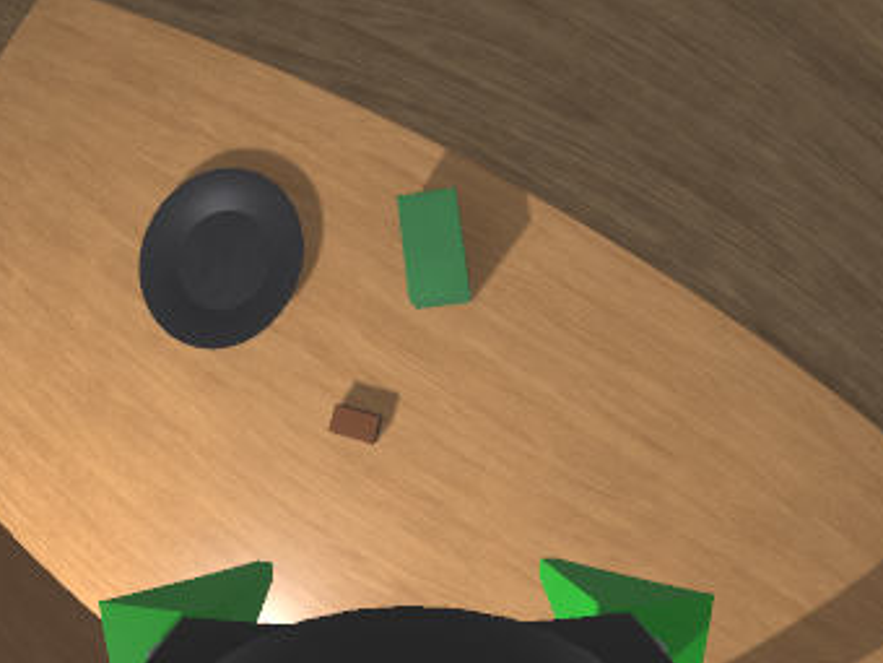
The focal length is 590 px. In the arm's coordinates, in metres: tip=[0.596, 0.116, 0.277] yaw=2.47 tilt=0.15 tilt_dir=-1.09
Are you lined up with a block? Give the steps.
Block: at (354, 422)
Spot straight below the gripper: (456, 450)
Gap right in the image ≈ -0.081 m
Gap up in the image ≈ 0.024 m
Image right, in the arm's axes = (cos(yaw), sin(yaw)) = (cos(2.47), sin(2.47)) = (-0.783, 0.622)
Image up, in the arm's axes = (-sin(yaw), cos(yaw)) = (-0.622, -0.783)
Move = gap right × image right + gap up × image up = -0.081 × (-0.783, 0.622) + 0.024 × (-0.622, -0.783) = (0.048, -0.069) m
Goal = tip + move = (0.596, 0.116) + (0.048, -0.069) = (0.644, 0.047) m
Length of the move = √(0.048² + (-0.069)²) = 0.084 m
Lined up (within 0.02 m)? 0.084 ≥ 0.02, so no
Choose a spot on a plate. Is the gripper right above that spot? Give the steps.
Plate: at (222, 258)
Spot straight below the gripper: (456, 450)
Gap right in the image ≈ -0.207 m
Gap up in the image ≈ 0.167 m
Image right, in the arm's axes = (cos(yaw), sin(yaw)) = (cos(2.47), sin(2.47)) = (-0.783, 0.622)
Image up, in the arm's axes = (-sin(yaw), cos(yaw)) = (-0.622, -0.783)
Move = gap right × image right + gap up × image up = -0.207 × (-0.783, 0.622) + 0.167 × (-0.622, -0.783) = (0.058, -0.260) m
Goal = tip + move = (0.596, 0.116) + (0.058, -0.260) = (0.654, -0.144) m
Length of the move = √(0.058² + (-0.260)²) = 0.266 m
Lined up (within 0.02 m)? 0.266 ≥ 0.02, so no
